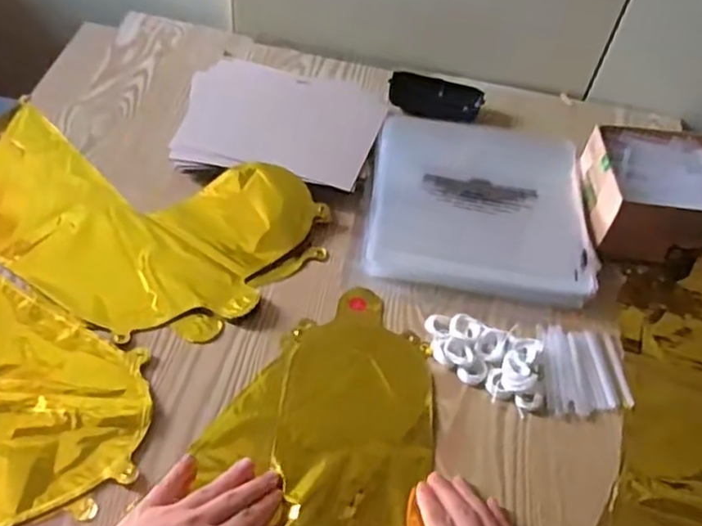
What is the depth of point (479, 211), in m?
0.646
